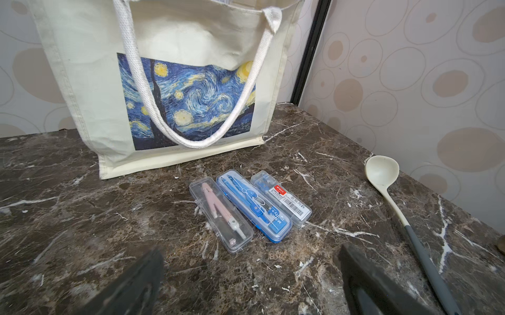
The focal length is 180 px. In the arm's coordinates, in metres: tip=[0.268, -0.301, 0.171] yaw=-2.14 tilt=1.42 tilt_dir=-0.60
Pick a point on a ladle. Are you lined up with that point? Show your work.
Ladle: at (383, 174)
Going straight down, the gripper lands: below the picture
Offset right in the picture ≈ 0.340 m
Offset up in the picture ≈ 0.265 m
Picture right, in the arm's axes = (cos(yaw), sin(yaw)) = (cos(-2.14), sin(-2.14)) = (-0.539, -0.842)
Picture up, in the arm's axes = (-sin(yaw), cos(yaw)) = (0.842, -0.539)
Move = offset right × picture right + offset up × picture up = 0.340 × (-0.539, -0.842) + 0.265 × (0.842, -0.539) = (0.040, -0.429) m
Target = tip + move = (0.268, -0.301) + (0.040, -0.429) = (0.308, -0.730) m
Distance to move = √(0.040² + (-0.429)²) = 0.431 m
Lined up (within 0.02 m)? 0.431 ≥ 0.02, so no
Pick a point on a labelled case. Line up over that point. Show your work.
Labelled case: at (281, 197)
Going straight down, the gripper lands: below the picture
Offset right in the picture ≈ 0.082 m
Offset up in the picture ≈ 0.174 m
Picture right, in the arm's axes = (cos(yaw), sin(yaw)) = (cos(-2.14), sin(-2.14)) = (-0.539, -0.842)
Picture up, in the arm's axes = (-sin(yaw), cos(yaw)) = (0.842, -0.539)
Move = offset right × picture right + offset up × picture up = 0.082 × (-0.539, -0.842) + 0.174 × (0.842, -0.539) = (0.102, -0.163) m
Target = tip + move = (0.268, -0.301) + (0.102, -0.163) = (0.370, -0.464) m
Distance to move = √(0.102² + (-0.163)²) = 0.192 m
Lined up to begin with (within 0.02 m)? 0.192 ≥ 0.02, so no
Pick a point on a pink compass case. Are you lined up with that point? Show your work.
Pink compass case: at (221, 215)
Going straight down, the gripper lands: below the picture
Offset right in the picture ≈ -0.022 m
Offset up in the picture ≈ 0.129 m
Picture right, in the arm's axes = (cos(yaw), sin(yaw)) = (cos(-2.14), sin(-2.14)) = (-0.539, -0.842)
Picture up, in the arm's axes = (-sin(yaw), cos(yaw)) = (0.842, -0.539)
Move = offset right × picture right + offset up × picture up = -0.022 × (-0.539, -0.842) + 0.129 × (0.842, -0.539) = (0.120, -0.051) m
Target = tip + move = (0.268, -0.301) + (0.120, -0.051) = (0.388, -0.352) m
Distance to move = √(0.120² + (-0.051)²) = 0.130 m
Lined up (within 0.02 m)? 0.130 ≥ 0.02, so no
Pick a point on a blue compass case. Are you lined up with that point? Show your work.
Blue compass case: at (254, 205)
Going straight down, the gripper lands: below the picture
Offset right in the picture ≈ 0.032 m
Offset up in the picture ≈ 0.154 m
Picture right, in the arm's axes = (cos(yaw), sin(yaw)) = (cos(-2.14), sin(-2.14)) = (-0.539, -0.842)
Picture up, in the arm's axes = (-sin(yaw), cos(yaw)) = (0.842, -0.539)
Move = offset right × picture right + offset up × picture up = 0.032 × (-0.539, -0.842) + 0.154 × (0.842, -0.539) = (0.112, -0.110) m
Target = tip + move = (0.268, -0.301) + (0.112, -0.110) = (0.380, -0.411) m
Distance to move = √(0.112² + (-0.110)²) = 0.157 m
Lined up (within 0.02 m)? 0.157 ≥ 0.02, so no
